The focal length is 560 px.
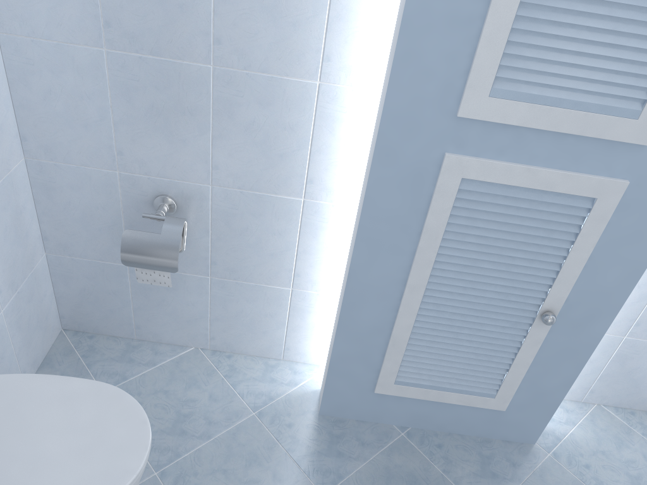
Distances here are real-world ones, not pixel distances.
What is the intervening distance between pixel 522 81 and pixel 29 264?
1.40m

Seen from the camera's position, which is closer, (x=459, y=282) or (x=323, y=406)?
(x=459, y=282)

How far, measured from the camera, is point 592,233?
1282 mm

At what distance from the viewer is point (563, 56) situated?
1053 millimetres

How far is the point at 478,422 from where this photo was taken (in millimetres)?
1745

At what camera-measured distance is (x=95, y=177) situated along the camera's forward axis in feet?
5.01

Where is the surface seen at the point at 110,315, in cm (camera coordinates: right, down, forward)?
(-70, 24, 185)

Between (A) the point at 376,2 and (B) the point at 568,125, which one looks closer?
(B) the point at 568,125

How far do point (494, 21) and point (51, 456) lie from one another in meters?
1.22

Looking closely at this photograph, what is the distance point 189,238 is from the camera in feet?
5.36

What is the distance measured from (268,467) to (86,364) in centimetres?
69

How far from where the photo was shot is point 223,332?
1.87 m

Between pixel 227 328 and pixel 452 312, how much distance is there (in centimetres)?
76

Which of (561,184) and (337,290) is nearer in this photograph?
(561,184)

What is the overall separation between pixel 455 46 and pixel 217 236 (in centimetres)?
87

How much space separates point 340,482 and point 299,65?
1147 mm

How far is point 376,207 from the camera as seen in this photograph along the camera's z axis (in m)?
1.29

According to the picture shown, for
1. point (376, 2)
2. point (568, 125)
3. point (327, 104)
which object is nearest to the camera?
point (568, 125)

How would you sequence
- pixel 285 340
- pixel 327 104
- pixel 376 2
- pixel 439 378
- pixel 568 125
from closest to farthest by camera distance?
pixel 568 125
pixel 376 2
pixel 327 104
pixel 439 378
pixel 285 340

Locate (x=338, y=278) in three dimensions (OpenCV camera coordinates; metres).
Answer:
(0.05, 0.11, 1.69)

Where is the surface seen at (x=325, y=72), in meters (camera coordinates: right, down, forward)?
(0.01, -0.40, 1.31)

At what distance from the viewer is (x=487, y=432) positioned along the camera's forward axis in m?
1.77

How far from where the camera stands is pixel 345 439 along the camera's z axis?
5.64ft
